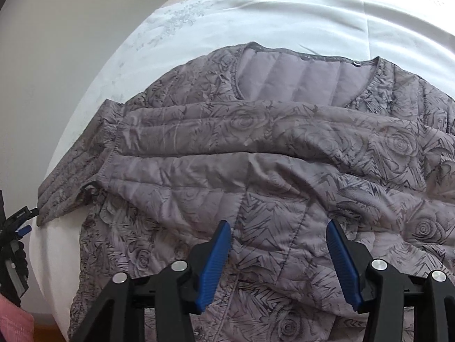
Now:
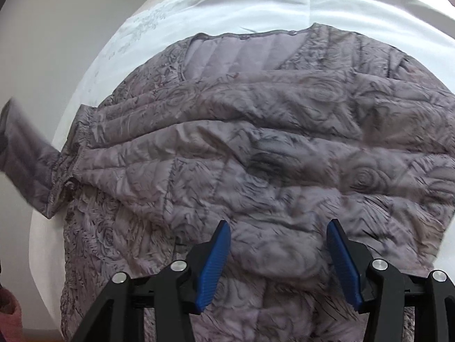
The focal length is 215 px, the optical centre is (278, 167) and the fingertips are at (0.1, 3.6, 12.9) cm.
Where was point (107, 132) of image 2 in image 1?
[144, 140]
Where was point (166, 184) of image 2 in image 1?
[233, 220]
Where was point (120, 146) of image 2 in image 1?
[161, 160]
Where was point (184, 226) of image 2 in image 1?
[256, 268]
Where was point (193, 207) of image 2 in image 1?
[267, 249]
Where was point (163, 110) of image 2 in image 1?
[225, 132]
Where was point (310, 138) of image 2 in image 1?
[386, 188]
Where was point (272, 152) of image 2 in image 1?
[357, 201]
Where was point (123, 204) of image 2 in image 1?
[168, 229]
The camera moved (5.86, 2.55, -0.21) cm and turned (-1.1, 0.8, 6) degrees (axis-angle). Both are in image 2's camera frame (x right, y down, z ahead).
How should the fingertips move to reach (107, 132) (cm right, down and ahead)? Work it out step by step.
Match in image 1: (144, 140)
Lens distortion: too large to triangulate
Depth by eye ≈ 20.3 cm
Right of the camera ≈ -21.3 cm
Down from the camera ≈ -4.4 cm
Offset = (right, down, depth) - fingertips = (-21.3, -4.4, 20.3) - (0.1, 3.6, 12.9) = (-21.4, -8.0, 7.4) cm
Is that point where the fingertips would close? no
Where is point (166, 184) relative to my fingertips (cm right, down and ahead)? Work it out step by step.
Match in image 1: (233, 220)
Lens distortion: too large to triangulate
Depth by eye ≈ 15.2 cm
Right of the camera ≈ -8.8 cm
Down from the camera ≈ 1.3 cm
Offset = (right, down, depth) - fingertips = (-8.8, 1.3, 15.2) - (0.1, 3.6, 12.9) = (-8.9, -2.3, 2.3) cm
Is that point where the fingertips would close? no
